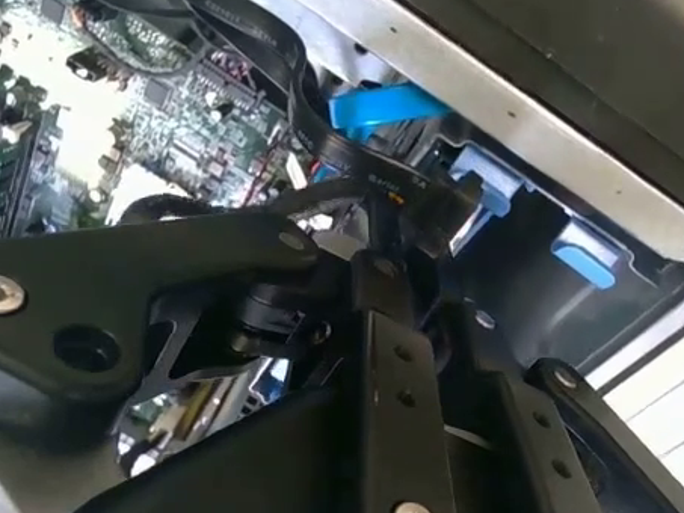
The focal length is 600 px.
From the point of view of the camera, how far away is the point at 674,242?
124 millimetres

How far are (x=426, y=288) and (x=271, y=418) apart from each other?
63mm

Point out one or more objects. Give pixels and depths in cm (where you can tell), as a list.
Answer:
- black disk wire (419, 201)
- flat bright blue cable (381, 103)
- motherboard (35, 80): 31.7 cm

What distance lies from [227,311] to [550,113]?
2.87 inches

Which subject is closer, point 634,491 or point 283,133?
point 634,491

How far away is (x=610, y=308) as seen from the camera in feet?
0.524

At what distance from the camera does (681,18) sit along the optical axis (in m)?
0.104

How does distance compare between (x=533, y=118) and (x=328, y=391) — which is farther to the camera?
(x=533, y=118)

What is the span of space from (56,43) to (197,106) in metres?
0.076

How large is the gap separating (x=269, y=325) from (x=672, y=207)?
8.6 cm

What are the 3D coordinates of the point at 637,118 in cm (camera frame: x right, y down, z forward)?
(5.7, -2.7, 11.2)

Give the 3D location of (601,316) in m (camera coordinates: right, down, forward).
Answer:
(0.073, 0.017, 0.163)

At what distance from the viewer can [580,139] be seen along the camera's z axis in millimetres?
118

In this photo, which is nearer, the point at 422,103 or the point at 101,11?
the point at 422,103

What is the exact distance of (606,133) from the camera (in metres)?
0.115

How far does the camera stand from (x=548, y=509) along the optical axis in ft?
0.242

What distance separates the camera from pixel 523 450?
0.276 ft

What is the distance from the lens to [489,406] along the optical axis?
98 millimetres
